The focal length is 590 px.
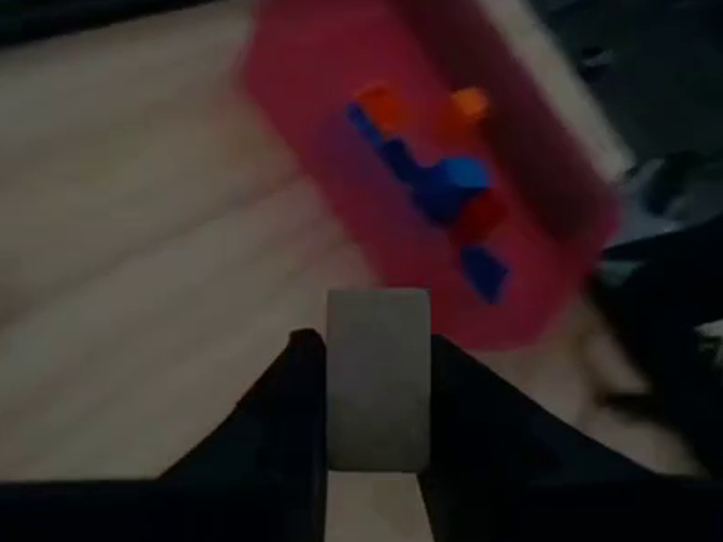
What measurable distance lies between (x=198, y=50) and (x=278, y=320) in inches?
7.08

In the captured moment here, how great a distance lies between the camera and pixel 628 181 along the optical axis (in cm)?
58.6

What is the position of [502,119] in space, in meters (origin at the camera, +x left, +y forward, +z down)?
(-0.111, 0.472, -0.119)

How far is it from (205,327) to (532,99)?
0.987 ft

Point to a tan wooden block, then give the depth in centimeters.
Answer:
(380,336), 8.6 centimeters

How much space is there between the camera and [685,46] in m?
2.876

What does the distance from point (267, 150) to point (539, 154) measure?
0.726 feet

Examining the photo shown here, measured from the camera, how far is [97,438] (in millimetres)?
262

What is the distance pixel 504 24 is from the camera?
578mm

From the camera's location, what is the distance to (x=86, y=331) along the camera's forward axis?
0.274 m

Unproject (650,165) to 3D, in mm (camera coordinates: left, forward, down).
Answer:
(-282, 597, -104)

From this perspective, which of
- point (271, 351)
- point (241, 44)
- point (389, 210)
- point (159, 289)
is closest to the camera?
point (159, 289)

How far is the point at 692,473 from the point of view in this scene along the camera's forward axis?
497 millimetres

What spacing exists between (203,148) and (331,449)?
0.963 feet

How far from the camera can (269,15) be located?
0.332m

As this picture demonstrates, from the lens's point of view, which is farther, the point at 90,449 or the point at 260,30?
the point at 260,30

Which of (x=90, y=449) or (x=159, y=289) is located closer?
(x=90, y=449)

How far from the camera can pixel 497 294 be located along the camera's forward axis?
41.0cm
